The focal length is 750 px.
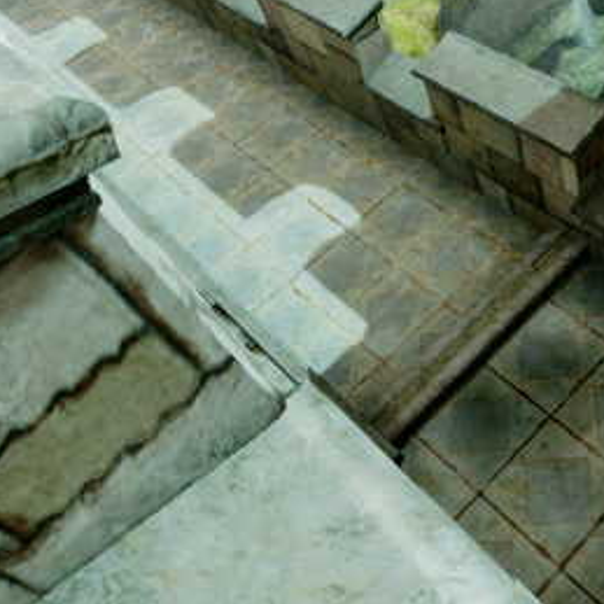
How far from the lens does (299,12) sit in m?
9.59

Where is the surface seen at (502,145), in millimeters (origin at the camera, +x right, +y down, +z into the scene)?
(2170, -1695, 7753)

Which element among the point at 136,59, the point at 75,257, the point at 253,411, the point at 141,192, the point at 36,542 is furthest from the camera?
the point at 136,59

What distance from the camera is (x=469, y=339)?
303 inches

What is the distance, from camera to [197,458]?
1455 mm

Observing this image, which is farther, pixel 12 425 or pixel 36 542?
pixel 36 542

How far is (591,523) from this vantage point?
20.6ft

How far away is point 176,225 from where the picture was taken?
35.7 feet

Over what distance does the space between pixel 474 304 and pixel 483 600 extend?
270 inches

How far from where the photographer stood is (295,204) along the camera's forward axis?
10.3 meters

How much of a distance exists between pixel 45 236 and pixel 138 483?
52cm

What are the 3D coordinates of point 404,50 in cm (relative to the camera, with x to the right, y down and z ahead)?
(366, -886, 2574)

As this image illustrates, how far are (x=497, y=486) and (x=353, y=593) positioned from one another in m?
5.94

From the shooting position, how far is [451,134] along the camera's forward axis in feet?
28.2

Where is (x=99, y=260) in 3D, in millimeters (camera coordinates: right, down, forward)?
(-264, -60, 1116)

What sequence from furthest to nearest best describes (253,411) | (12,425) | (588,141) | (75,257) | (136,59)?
(136,59)
(588,141)
(253,411)
(12,425)
(75,257)

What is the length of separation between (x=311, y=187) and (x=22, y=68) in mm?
9449

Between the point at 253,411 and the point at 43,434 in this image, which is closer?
the point at 43,434

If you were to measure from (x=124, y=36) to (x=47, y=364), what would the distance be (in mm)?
14283

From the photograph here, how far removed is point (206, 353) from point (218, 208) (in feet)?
31.5

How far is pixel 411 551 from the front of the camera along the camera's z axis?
1.28 meters

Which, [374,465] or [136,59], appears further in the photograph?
[136,59]

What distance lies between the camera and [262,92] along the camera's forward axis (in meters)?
11.9
